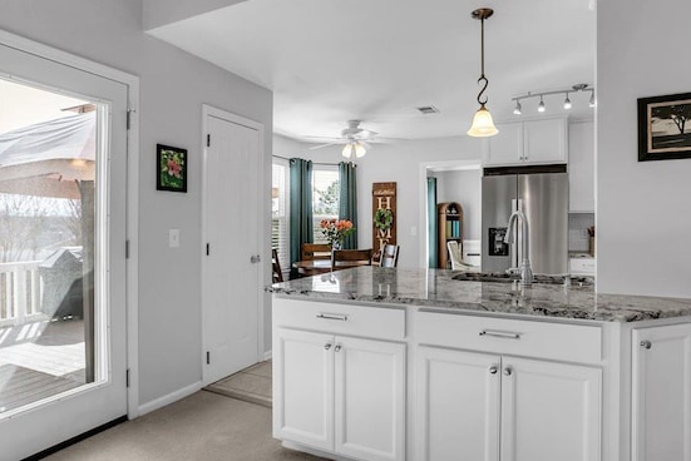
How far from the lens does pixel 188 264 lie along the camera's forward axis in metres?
3.26

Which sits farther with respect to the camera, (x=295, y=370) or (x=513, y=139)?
(x=513, y=139)

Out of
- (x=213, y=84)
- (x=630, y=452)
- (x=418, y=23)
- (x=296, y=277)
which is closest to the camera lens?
(x=630, y=452)

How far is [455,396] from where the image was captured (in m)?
1.96

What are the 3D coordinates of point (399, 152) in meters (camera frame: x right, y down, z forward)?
(0.77, -1.12, 6.58)

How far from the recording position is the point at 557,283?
246 centimetres

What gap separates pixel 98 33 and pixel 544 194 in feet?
14.1

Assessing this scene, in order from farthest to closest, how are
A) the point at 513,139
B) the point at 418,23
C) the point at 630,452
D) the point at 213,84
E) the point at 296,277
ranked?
the point at 296,277
the point at 513,139
the point at 213,84
the point at 418,23
the point at 630,452

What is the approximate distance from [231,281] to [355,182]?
349 centimetres

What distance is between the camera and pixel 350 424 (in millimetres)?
2186

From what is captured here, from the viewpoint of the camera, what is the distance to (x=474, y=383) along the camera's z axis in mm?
1922

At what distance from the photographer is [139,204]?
2.86 metres

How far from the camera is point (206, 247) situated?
3.41 metres

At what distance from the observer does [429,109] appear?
4.83 meters

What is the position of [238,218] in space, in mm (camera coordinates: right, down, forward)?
(-874, -98, 3756)

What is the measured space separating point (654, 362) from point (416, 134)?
15.5 ft

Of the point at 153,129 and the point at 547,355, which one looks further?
the point at 153,129

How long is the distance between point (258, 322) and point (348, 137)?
7.95 ft

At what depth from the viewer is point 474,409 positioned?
1.92 m

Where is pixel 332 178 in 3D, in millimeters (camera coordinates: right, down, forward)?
(-191, -783, 6916)

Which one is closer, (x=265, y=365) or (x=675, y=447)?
(x=675, y=447)

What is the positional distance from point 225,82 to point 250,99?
13.2 inches

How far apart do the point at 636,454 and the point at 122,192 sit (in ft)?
9.30
